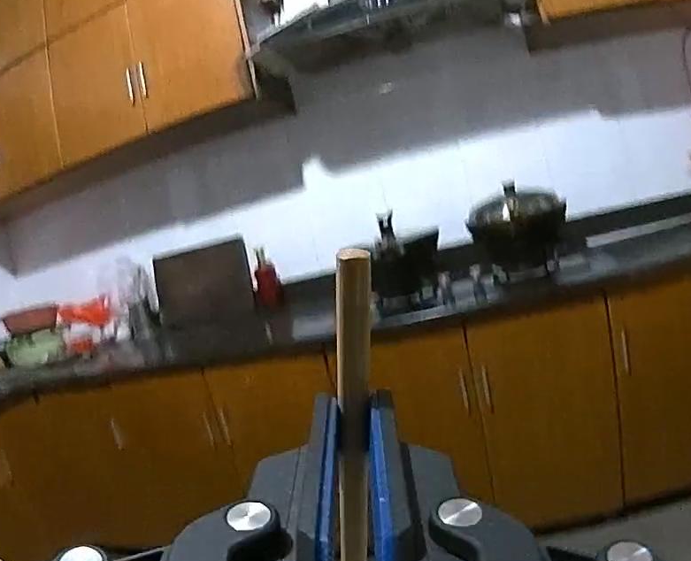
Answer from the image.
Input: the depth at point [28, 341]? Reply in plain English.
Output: The picture puts point [28, 341] at a depth of 206 centimeters.
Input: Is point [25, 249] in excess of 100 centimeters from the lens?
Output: Yep
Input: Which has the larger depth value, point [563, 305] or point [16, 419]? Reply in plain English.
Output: From the camera's viewpoint, the farther of point [563, 305] and point [16, 419] is point [16, 419].
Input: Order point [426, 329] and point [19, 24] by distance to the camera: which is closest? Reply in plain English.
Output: Weighing point [426, 329] against point [19, 24] for camera distance, the nearer is point [426, 329].
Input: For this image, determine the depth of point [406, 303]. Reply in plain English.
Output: Looking through the camera, point [406, 303] is about 152 centimeters away.
